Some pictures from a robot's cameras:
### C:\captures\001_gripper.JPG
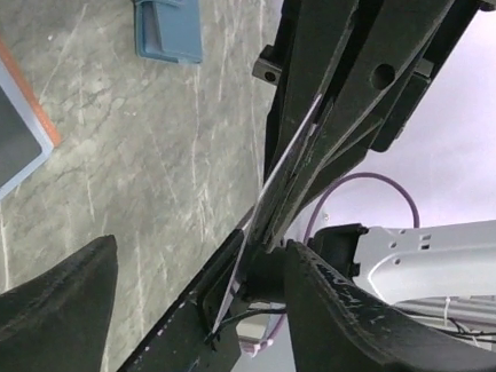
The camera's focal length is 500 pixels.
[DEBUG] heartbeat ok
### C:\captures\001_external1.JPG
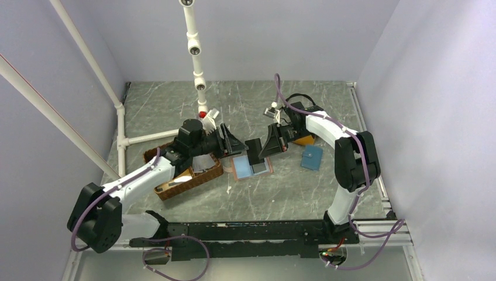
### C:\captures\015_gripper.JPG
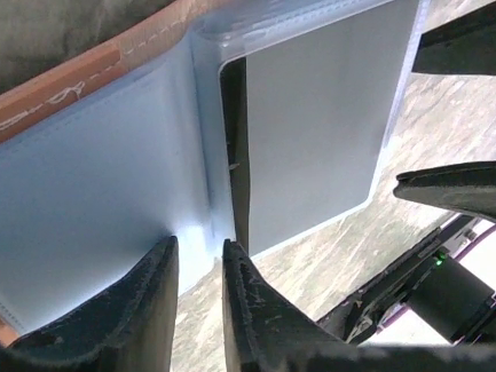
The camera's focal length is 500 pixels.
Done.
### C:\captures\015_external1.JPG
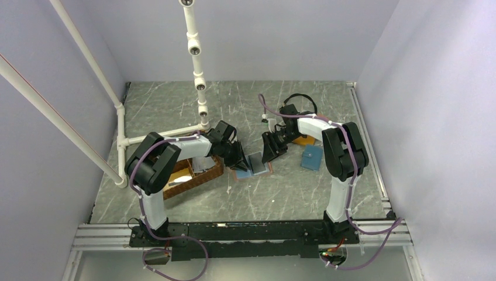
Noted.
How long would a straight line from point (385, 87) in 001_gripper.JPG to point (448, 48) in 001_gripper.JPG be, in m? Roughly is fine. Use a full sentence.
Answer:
The distance separating point (385, 87) in 001_gripper.JPG and point (448, 48) in 001_gripper.JPG is roughly 0.04m.
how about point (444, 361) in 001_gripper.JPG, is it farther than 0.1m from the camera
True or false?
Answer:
False.
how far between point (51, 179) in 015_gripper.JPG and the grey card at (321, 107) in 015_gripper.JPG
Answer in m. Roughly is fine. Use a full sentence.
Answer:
Point (51, 179) in 015_gripper.JPG and the grey card at (321, 107) in 015_gripper.JPG sit about 0.07m from each other.
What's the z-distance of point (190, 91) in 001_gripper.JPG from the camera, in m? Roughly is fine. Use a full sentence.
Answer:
The depth at point (190, 91) in 001_gripper.JPG is 0.48m.
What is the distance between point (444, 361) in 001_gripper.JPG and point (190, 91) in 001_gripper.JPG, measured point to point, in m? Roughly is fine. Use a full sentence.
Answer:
The direct distance between point (444, 361) in 001_gripper.JPG and point (190, 91) in 001_gripper.JPG works out to 0.44m.
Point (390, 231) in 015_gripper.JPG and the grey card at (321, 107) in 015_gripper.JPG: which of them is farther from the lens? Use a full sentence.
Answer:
Of the two, point (390, 231) in 015_gripper.JPG and the grey card at (321, 107) in 015_gripper.JPG, the farther is point (390, 231) in 015_gripper.JPG.
